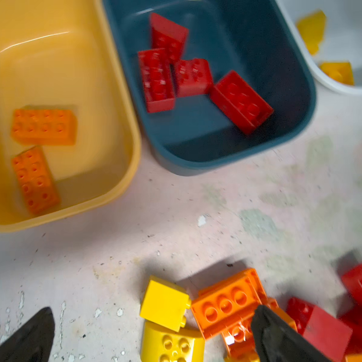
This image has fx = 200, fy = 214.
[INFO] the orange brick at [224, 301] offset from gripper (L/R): Right 72 millimeters
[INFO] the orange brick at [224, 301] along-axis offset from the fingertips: 73 millimeters
